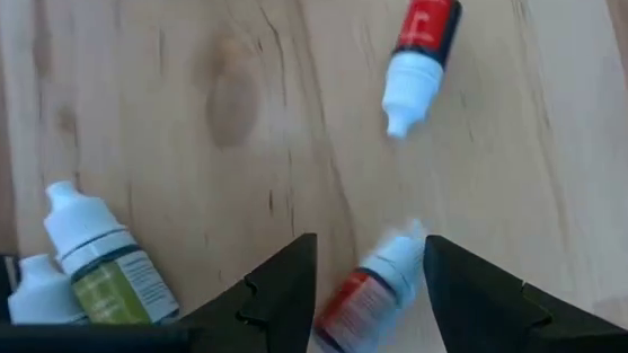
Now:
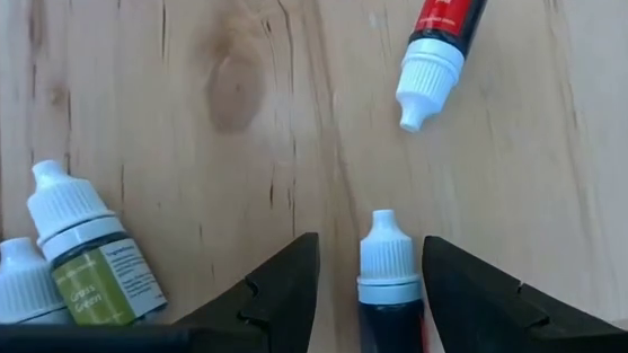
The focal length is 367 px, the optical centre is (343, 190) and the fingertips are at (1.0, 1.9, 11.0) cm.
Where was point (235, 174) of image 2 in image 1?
[235, 184]
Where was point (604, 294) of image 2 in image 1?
[581, 281]
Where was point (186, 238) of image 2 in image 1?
[193, 246]
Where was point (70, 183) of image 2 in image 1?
[83, 201]
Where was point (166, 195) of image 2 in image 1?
[172, 207]
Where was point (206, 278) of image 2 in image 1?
[214, 282]
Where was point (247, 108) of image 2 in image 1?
[244, 123]
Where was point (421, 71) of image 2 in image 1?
[404, 84]
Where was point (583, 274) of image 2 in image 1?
[561, 263]
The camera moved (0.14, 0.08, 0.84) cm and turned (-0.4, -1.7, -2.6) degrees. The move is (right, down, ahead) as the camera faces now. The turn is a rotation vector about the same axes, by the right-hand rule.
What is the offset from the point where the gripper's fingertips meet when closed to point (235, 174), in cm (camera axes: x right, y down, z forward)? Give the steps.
In image 1: (235, 184)
Lens distortion: small
With the camera's turn undone = (235, 184) rotated by (0.4, 1.7, 2.6) degrees = (247, 177)
Shift in x = 247 − 235 = 12 px
Pixels from centre = 247 − 343 = -96 px
Depth = (focal length × move right − pixels from centre × move ahead) ÷ shift = (367 × 0.14 − (-96) × 0.84) ÷ 12 = (51.38 − (-80.64)) ÷ 12 = 132.02 ÷ 12 = 11.0 cm
Right of the camera = (x − centre x) × depth ÷ focal length = (235 − 343) × 11.0 ÷ 367 = -3.2 cm
Down from the camera = (y − centre y) × depth ÷ focal length = (174 − 190) × 11.0 ÷ 367 = -0.5 cm
From the fingertips = (right, down, depth) − fingertips = (-3.2, -0.5, 11.0) − (1.0, 1.9, 11.0) = (-4.2, -2.4, 0.0) cm
Between the fingers? no
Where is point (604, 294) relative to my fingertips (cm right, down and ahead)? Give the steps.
In image 1: (581, 281)
Lens distortion: small, but there's too little parallax to triangulate reliably
Estimated depth ≈ 11.8 cm
Right of the camera = (x − centre x) × depth ÷ focal length = (604 − 343) × 11.8 ÷ 367 = 8.4 cm
Down from the camera = (y − centre y) × depth ÷ focal length = (294 − 190) × 11.8 ÷ 367 = 3.3 cm
From the fingertips = (right, down, depth) − fingertips = (8.4, 3.3, 11.8) − (1.0, 1.9, 11.0) = (7.4, 1.4, 0.8) cm
Between the fingers? no
